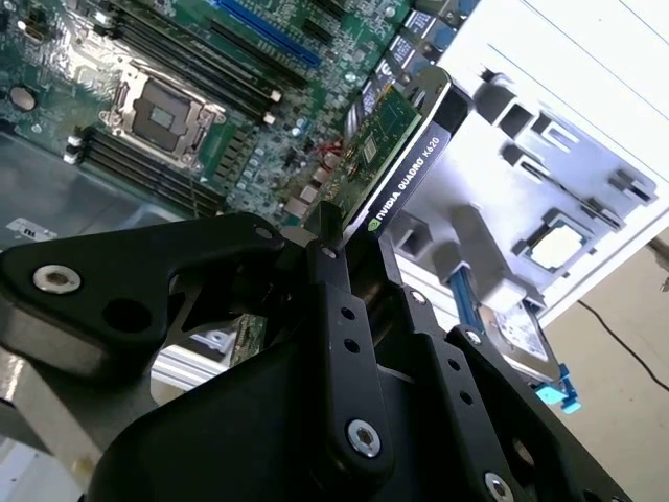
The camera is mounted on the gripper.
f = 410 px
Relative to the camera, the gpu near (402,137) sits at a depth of one hundred twenty-three millimetres.
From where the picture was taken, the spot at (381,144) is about one hundred thirty-five millimetres away.
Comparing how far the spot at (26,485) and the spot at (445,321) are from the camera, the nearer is the spot at (445,321).
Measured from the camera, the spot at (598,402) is one thousand eight hundred seventy-nine millimetres away.
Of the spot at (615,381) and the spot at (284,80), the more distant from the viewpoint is the spot at (615,381).
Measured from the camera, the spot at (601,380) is one thousand eight hundred five millimetres away.
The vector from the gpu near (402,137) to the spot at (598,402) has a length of two thousand two hundred forty-seven millimetres.
